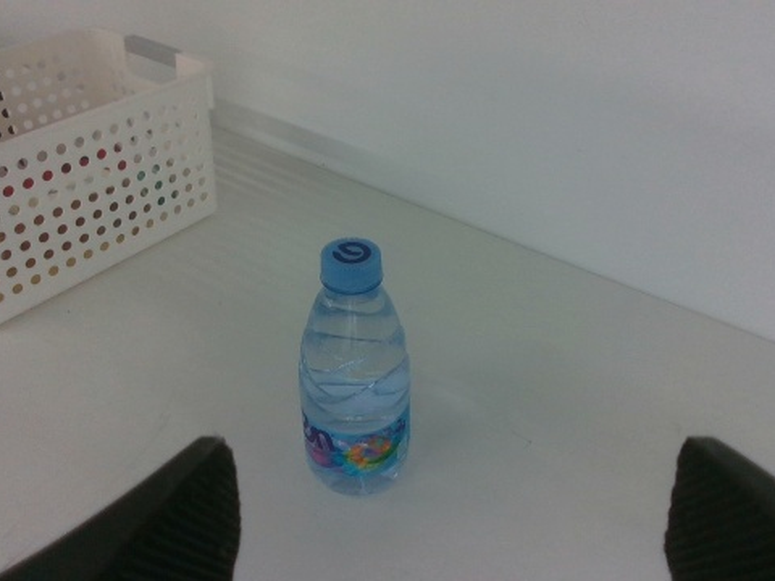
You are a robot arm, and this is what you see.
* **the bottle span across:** 6.0 cm
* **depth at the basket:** 55.0 cm
